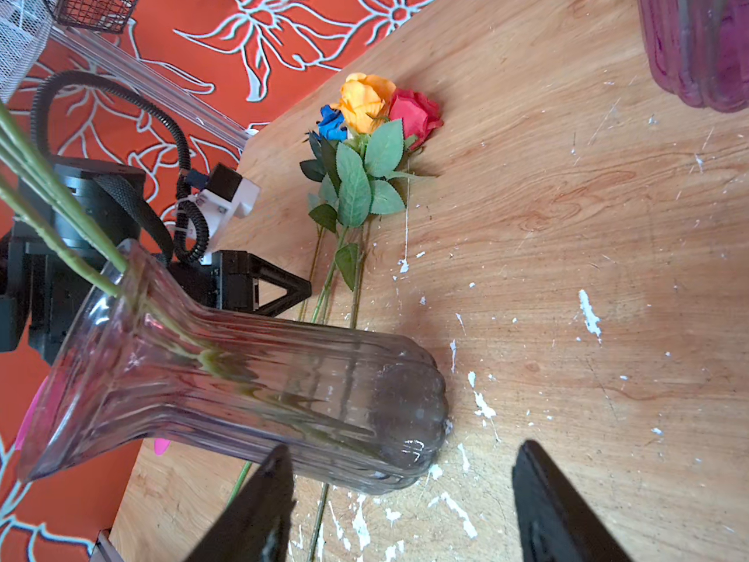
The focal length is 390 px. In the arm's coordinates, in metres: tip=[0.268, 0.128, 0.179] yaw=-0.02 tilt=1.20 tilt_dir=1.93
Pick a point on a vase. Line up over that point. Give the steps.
Vase: at (254, 384)
Going straight down, the gripper lands at: (629, 486)
Error right in the picture ~ -0.122 m
Error up in the picture ~ 0.042 m
Picture right, in the arm's axes = (cos(yaw), sin(yaw)) = (cos(-0.02), sin(-0.02)) = (1.000, -0.020)
Picture up, in the arm's axes = (-sin(yaw), cos(yaw)) = (0.020, 1.000)
Move = error right * picture right + error up * picture up = -0.122 * (1.000, -0.020) + 0.042 * (0.020, 1.000) = (-0.121, 0.044) m
Goal = tip + move = (0.268, 0.128) + (-0.121, 0.044) = (0.147, 0.172) m
Length of the move = sqrt((-0.121)**2 + 0.044**2) = 0.129 m
Lined up already (within 0.02 m)? 0.129 >= 0.02, so no
